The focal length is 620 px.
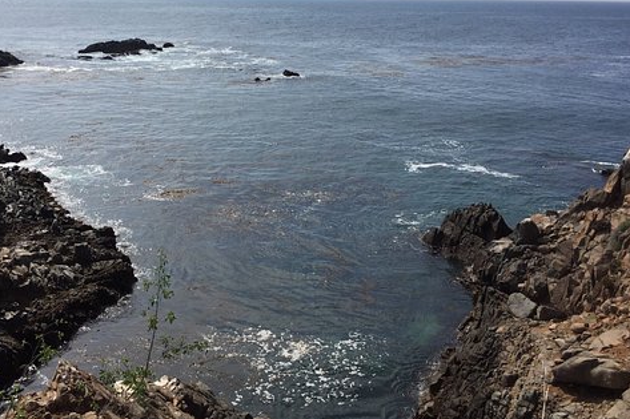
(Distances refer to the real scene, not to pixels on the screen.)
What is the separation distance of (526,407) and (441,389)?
5.40 m

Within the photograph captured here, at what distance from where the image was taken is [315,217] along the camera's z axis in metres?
41.8

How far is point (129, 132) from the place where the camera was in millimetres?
60064

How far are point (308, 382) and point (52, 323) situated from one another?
12065 mm

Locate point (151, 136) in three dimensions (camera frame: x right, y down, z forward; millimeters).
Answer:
(-15703, -7019, 59059)

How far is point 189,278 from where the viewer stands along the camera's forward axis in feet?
111

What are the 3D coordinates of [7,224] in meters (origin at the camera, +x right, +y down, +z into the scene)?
(-18.33, 0.88, 36.45)

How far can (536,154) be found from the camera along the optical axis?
2194 inches

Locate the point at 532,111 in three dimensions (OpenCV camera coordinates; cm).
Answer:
(2471, -1125, 7215)

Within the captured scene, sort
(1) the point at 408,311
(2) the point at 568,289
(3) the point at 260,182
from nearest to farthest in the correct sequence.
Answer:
1. (2) the point at 568,289
2. (1) the point at 408,311
3. (3) the point at 260,182

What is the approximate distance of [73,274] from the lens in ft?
105

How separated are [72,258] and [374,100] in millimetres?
50640

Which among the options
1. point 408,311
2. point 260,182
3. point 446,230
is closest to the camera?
point 408,311

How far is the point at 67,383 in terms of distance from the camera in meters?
12.6

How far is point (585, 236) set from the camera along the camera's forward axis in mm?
28083

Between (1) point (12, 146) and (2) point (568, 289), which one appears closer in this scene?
(2) point (568, 289)

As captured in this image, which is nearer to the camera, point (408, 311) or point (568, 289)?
point (568, 289)

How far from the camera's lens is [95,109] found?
68.4 metres

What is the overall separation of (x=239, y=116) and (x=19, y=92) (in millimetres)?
29528

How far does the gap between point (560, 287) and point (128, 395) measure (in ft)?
58.2

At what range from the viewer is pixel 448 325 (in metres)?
30.9

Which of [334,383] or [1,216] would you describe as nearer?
[334,383]

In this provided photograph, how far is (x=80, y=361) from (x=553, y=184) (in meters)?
36.1
